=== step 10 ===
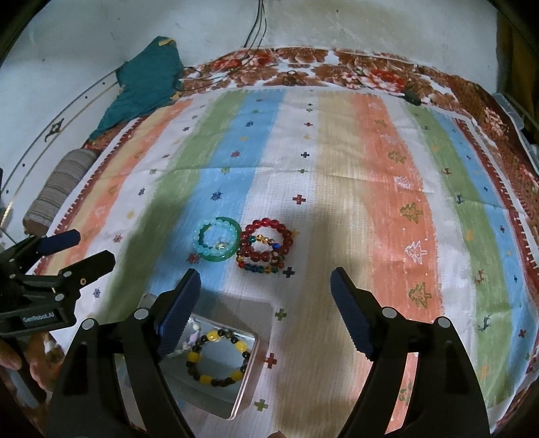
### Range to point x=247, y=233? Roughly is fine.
around 295 millimeters

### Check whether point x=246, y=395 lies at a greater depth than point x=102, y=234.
no

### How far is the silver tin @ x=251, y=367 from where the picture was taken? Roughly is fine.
around 170 millimeters

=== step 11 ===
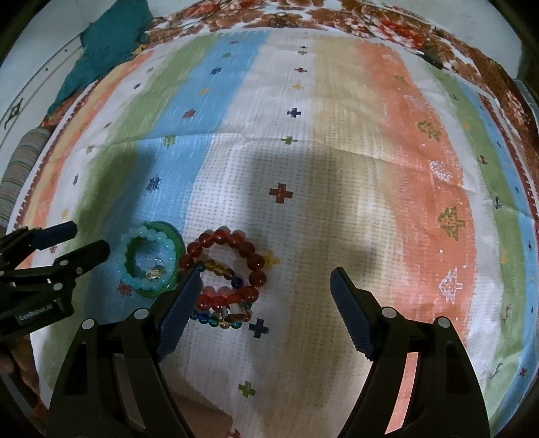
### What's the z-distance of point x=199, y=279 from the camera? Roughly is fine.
around 113 millimeters

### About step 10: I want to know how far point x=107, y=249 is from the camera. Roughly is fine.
around 314 millimeters

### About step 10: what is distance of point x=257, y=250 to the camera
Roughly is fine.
around 284 millimeters

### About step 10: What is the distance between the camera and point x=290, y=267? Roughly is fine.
around 262 millimeters

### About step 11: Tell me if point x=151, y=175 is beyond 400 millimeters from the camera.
no

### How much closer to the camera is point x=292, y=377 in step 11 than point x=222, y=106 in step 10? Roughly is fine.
419 millimeters

